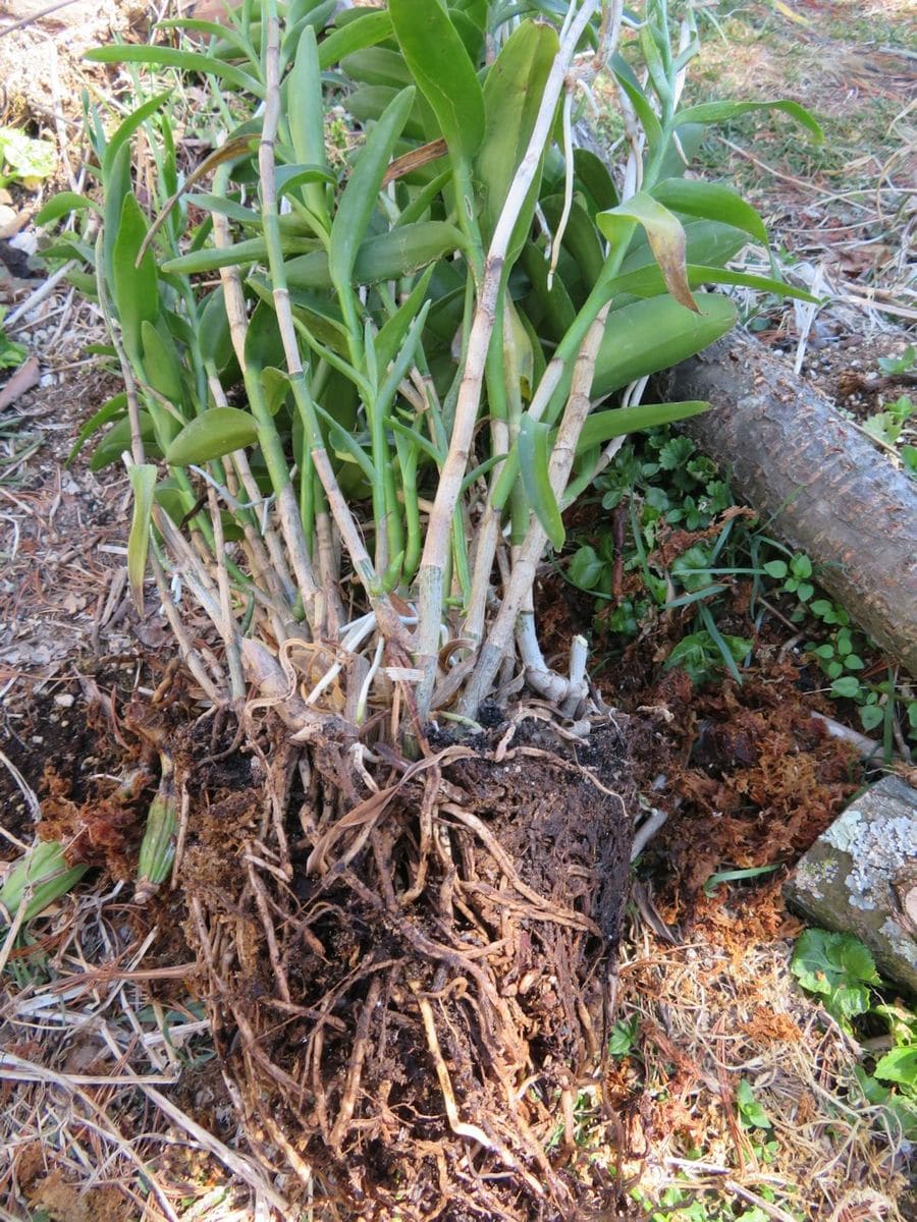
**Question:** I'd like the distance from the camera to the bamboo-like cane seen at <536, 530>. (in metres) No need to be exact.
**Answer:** 0.40 metres

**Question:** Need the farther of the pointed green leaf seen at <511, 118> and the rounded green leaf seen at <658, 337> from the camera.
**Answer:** The rounded green leaf

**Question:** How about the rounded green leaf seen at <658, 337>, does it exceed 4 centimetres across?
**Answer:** No

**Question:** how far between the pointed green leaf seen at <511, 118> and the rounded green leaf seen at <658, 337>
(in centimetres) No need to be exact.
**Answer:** 10 centimetres

